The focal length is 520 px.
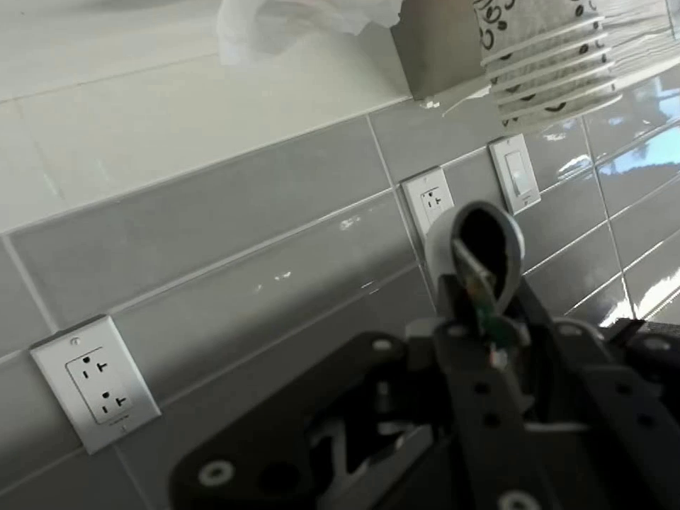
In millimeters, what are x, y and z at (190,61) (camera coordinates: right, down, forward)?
(-151, -196, 544)

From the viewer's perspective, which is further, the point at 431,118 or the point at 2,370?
the point at 431,118

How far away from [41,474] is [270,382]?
8.82 inches

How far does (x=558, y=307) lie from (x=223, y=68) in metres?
0.608

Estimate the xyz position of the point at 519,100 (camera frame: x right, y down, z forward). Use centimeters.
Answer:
(12.6, -10.9, 35.4)

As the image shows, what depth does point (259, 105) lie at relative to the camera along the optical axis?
1.904 feet

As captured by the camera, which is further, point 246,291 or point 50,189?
point 246,291

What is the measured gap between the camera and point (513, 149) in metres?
0.756

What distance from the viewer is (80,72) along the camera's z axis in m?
0.469

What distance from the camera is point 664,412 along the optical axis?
86 mm

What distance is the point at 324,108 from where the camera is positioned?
617 millimetres

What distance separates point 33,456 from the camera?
495 mm

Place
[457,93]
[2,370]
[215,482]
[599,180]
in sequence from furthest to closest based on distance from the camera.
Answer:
[599,180], [457,93], [2,370], [215,482]

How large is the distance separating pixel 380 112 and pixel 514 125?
1.008 feet

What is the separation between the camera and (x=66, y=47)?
399 millimetres

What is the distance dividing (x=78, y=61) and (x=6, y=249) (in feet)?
0.579

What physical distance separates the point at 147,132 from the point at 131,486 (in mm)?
350

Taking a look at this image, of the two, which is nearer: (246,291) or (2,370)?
(2,370)

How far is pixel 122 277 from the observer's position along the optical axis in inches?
20.74

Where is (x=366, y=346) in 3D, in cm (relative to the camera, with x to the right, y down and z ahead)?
(0.6, 2.1, 11.7)

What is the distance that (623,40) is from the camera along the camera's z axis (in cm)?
70.9

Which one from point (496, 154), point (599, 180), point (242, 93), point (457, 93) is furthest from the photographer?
point (599, 180)

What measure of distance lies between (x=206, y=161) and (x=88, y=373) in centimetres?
23.5
